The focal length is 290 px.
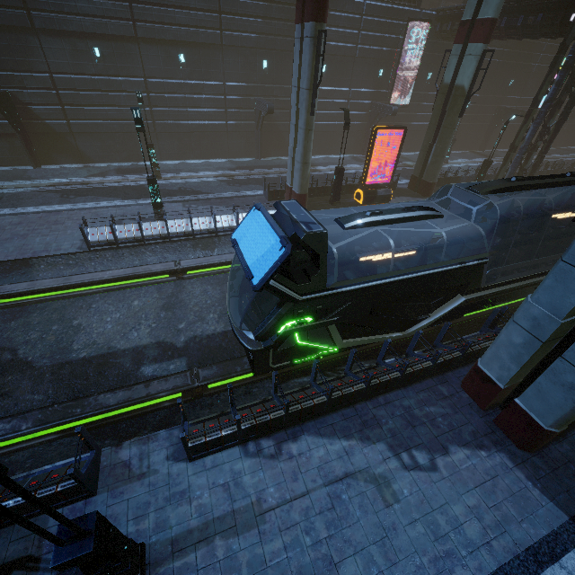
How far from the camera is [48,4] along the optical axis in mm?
18016

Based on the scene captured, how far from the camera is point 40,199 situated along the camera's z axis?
58.6 ft

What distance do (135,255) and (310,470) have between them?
12.6 metres

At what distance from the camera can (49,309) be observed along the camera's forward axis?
12.0 metres

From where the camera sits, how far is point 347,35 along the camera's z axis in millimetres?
24734

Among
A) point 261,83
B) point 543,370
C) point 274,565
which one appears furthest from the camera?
point 261,83

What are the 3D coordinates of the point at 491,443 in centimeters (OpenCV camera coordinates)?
(546, 417, 768)

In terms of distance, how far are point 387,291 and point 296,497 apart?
551 centimetres

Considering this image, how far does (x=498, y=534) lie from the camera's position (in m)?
6.17

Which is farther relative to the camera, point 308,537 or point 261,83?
point 261,83

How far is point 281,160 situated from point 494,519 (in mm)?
28396

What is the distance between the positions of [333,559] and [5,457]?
28.3ft

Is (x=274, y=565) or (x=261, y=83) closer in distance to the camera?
(x=274, y=565)

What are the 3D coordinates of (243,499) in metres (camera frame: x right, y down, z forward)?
(-0.97, 4.71, 6.37)

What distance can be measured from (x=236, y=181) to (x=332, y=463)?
20.5 m

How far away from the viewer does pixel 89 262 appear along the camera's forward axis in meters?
13.8

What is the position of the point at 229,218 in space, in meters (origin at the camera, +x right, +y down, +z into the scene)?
(-3.23, -3.83, 16.02)

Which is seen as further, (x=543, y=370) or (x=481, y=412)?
(x=481, y=412)

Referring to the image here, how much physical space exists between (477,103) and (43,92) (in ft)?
139

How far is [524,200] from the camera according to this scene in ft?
77.2

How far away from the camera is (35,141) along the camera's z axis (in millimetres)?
21812

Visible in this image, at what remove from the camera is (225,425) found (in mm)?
7008

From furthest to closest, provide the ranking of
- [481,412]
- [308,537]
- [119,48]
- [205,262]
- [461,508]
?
[119,48] > [205,262] > [481,412] > [461,508] > [308,537]
